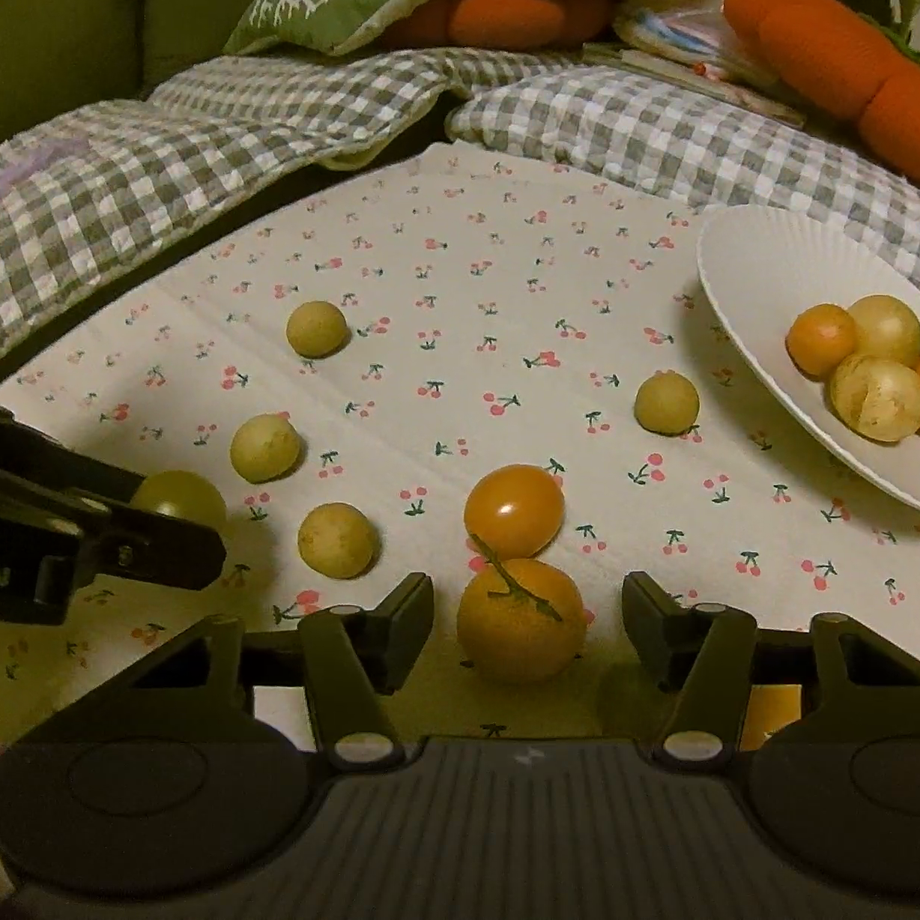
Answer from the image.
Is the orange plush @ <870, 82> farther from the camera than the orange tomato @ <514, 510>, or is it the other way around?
orange plush
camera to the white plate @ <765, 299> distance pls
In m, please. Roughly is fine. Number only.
0.27
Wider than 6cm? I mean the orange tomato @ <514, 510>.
no
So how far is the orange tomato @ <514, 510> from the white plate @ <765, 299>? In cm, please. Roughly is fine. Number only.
19
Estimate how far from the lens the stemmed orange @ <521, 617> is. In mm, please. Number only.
151
